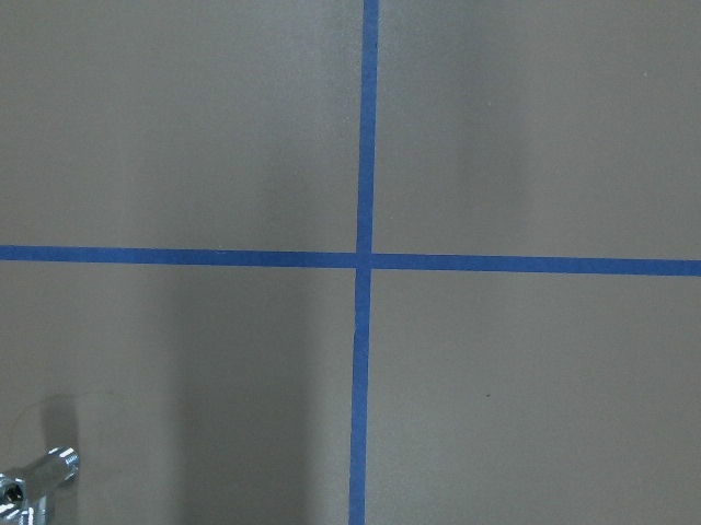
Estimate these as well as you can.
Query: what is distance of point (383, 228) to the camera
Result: 32.9cm
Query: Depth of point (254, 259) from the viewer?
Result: 33.1cm
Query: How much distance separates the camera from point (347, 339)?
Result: 32.8cm
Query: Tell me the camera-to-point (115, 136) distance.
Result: 33.5cm
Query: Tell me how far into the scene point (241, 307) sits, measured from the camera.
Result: 33.0cm
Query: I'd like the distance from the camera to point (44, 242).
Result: 33.5cm
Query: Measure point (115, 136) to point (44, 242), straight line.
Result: 8.5cm
